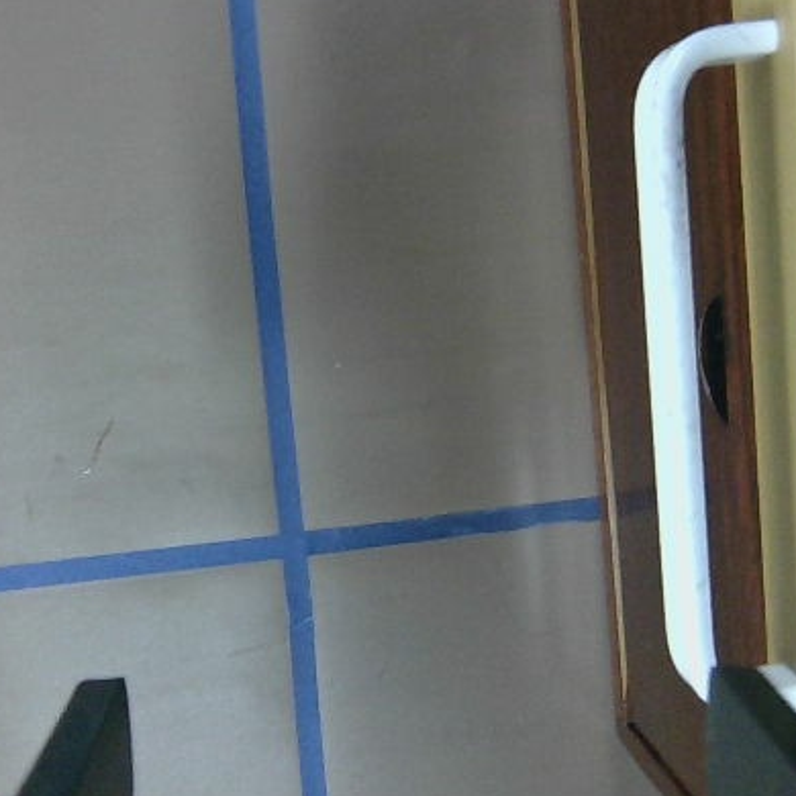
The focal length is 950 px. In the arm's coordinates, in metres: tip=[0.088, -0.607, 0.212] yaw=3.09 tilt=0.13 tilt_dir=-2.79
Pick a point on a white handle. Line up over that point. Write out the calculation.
White handle: pixel (668, 370)
Going straight down, the gripper lands at: (309, 467)
Gap right in the image ≈ 0.075 m
Gap up in the image ≈ 0.048 m
Image right, in the arm's axes = (cos(yaw), sin(yaw)) = (cos(3.09), sin(3.09)) = (-0.999, 0.052)
Image up, in the arm's axes = (-sin(yaw), cos(yaw)) = (-0.052, -0.999)
Move = gap right · image right + gap up · image up = 0.075 · (-0.999, 0.052) + 0.048 · (-0.052, -0.999) = (-0.077, -0.044) m
Target = tip + move = (0.088, -0.607) + (-0.077, -0.044) = (0.011, -0.651) m
Length of the move = √((-0.077)² + (-0.044)²) = 0.089 m
Lined up already (within 0.02 m)? 0.089 ≥ 0.02, so no
